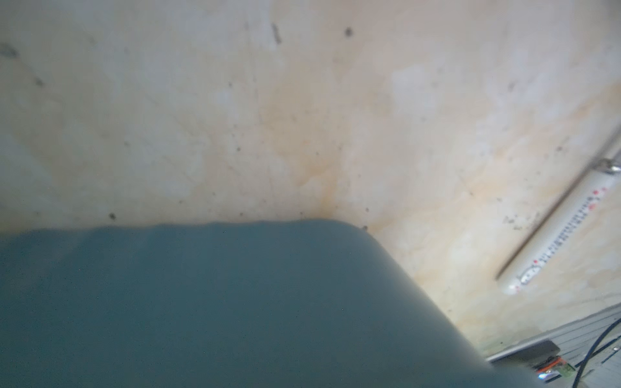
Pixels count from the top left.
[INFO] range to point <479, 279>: 5.9 inches.
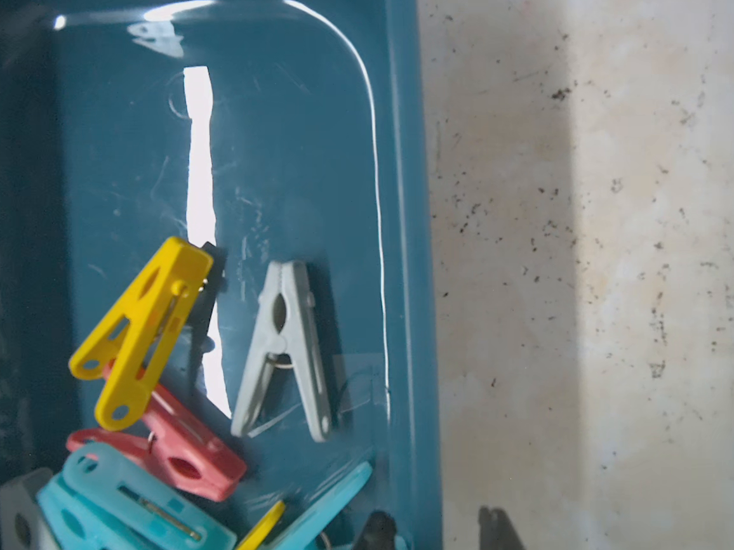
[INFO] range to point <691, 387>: 5.1 inches.
